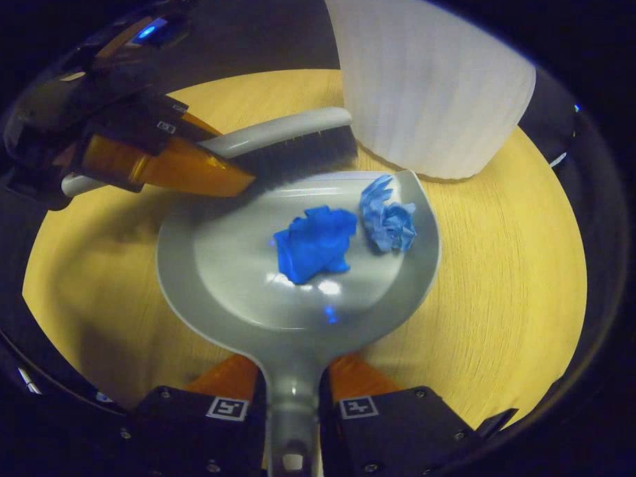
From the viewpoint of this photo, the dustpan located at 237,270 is 16.2 cm away.
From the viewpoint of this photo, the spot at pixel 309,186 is 19.2 cm away.
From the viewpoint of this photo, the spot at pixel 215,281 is 15.6 cm away.
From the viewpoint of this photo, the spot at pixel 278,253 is 16.3 cm away.
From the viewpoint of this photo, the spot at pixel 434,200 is 21.3 cm away.
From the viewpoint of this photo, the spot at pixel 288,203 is 18.6 cm away.
